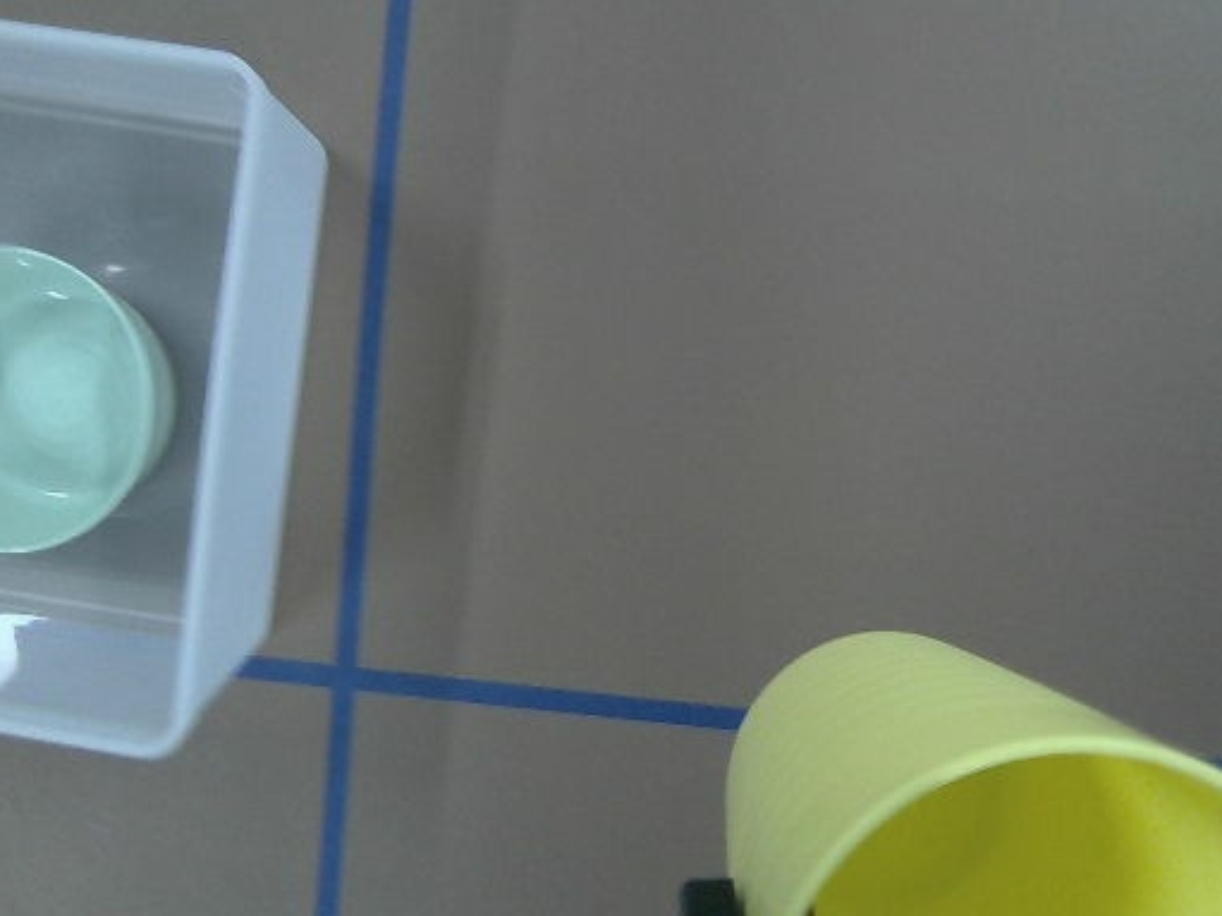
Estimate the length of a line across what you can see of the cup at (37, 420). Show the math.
Physical size ≈ 12.7 cm
Opposite edges: (37, 252), (37, 548)
Size in the image = 548 − 252 = 296 px
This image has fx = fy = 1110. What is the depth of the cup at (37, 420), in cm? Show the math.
Distance from the camera = focal length × physical size ÷ size in the image = 1110 × 12.7 ÷ 296 = 47.6 cm
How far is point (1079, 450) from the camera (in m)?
0.47
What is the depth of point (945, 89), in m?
0.48
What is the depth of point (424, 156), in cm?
47.8
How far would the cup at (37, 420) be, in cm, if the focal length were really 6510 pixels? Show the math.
Distance from the camera = focal length × physical size ÷ size in the image = 6510 × 12.7 ÷ 296 = 279.3 cm
